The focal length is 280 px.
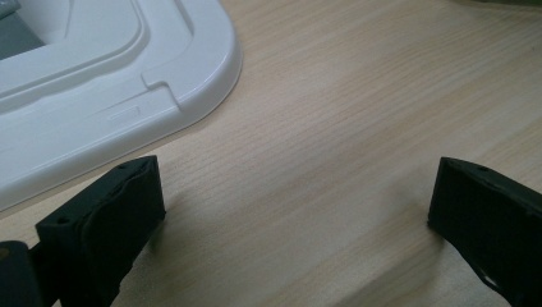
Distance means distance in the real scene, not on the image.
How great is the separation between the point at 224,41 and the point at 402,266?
0.380ft

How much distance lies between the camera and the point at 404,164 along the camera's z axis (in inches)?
4.50

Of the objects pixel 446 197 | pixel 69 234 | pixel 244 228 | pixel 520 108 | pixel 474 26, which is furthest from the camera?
pixel 474 26

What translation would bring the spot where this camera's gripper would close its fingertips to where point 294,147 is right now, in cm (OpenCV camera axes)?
(0.0, -1.0, 0.4)

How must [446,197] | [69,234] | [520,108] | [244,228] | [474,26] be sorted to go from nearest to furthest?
[69,234] < [446,197] < [244,228] < [520,108] < [474,26]

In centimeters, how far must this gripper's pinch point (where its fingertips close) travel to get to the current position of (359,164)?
2.7

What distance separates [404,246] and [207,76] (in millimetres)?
102

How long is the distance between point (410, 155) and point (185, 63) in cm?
10.3

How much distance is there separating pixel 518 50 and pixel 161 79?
0.569 feet

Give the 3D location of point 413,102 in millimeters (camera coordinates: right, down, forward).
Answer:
(65, -23, 126)

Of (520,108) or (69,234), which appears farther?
(520,108)

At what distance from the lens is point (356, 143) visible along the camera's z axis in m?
0.118

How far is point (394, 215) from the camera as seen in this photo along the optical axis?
0.347 ft

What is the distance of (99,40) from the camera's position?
0.125 metres

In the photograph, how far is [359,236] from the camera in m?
0.103

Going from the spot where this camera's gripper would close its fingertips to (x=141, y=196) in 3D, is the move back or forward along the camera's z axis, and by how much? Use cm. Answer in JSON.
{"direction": "back", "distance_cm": 3.7}

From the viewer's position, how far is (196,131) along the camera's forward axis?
0.393ft

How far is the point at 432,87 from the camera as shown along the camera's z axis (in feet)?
0.426

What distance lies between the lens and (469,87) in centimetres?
13.0

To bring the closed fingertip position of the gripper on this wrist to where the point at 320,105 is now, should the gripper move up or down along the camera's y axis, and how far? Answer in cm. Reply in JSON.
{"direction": "up", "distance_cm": 2.9}

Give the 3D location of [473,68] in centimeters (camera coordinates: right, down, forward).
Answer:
(9.9, -4.2, 13.5)

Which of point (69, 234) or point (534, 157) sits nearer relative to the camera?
point (69, 234)

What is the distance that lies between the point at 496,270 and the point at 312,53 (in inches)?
4.38

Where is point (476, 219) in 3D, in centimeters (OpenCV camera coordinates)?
(5.4, 1.7, 7.3)

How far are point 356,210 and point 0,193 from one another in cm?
13.1

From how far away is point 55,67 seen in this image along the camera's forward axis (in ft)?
0.387

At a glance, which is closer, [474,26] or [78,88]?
[78,88]
